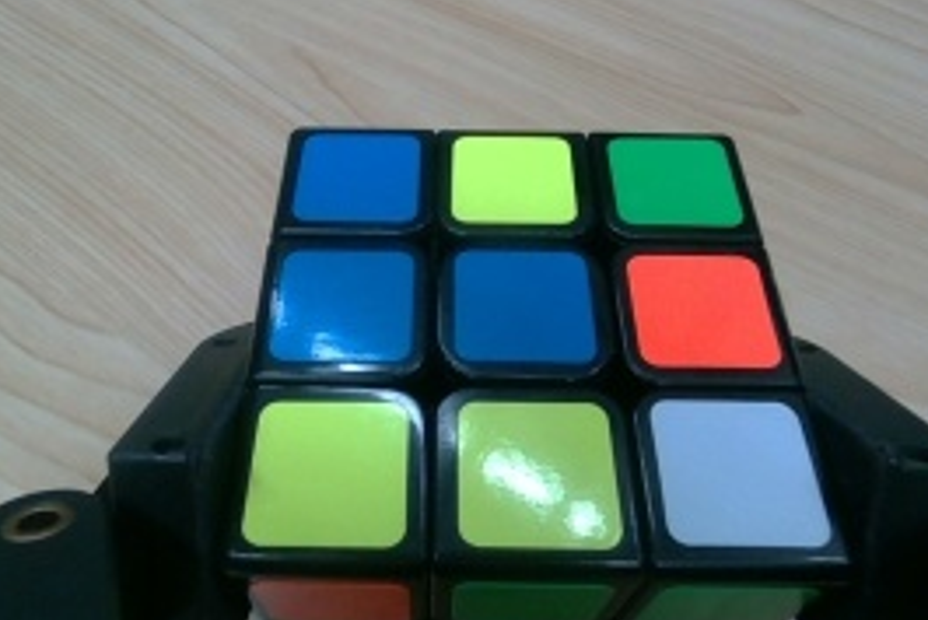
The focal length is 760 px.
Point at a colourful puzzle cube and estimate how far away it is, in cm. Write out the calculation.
Location: (534, 513)
Edges: (248, 407), (802, 414)
Apparent span = sqrt((802 - 248)^2 + (414 - 407)^2) = 554 px
Real span ≈ 5.4 cm
Depth = focal length * real span / apparent span = 760 * 5.4 / 554 = 7.4 cm
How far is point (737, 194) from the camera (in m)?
0.088
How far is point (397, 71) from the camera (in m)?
0.206
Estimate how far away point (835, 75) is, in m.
0.209
